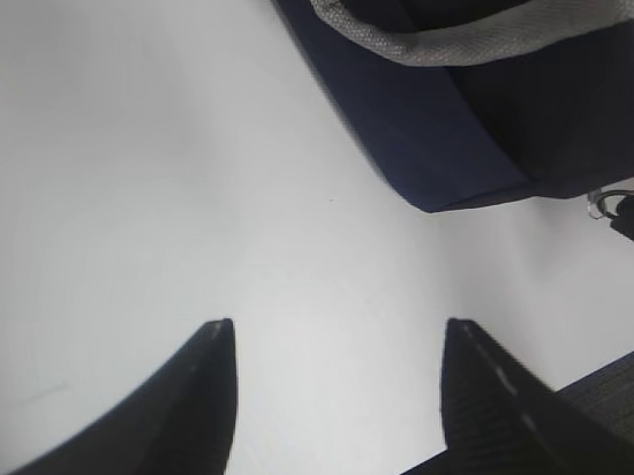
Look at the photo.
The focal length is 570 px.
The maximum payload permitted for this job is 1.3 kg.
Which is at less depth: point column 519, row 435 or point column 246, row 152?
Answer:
In the comparison between point column 519, row 435 and point column 246, row 152, the closer to the camera is point column 519, row 435.
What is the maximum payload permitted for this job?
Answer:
1.3 kg
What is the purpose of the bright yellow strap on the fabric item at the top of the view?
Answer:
The strap is grey, not yellow.
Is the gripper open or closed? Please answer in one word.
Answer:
Open
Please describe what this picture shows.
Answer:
A dark navy fabric item resembling a bag, with a grey strap, lies on a white surface in front of two black gripper fingers.
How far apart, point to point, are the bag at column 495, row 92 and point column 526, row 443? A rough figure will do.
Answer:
The distance from the bag at column 495, row 92 to point column 526, row 443 is 0.20 m.
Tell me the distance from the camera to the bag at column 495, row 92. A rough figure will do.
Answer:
The z-distance from the camera to the bag at column 495, row 92 is 0.24 m.
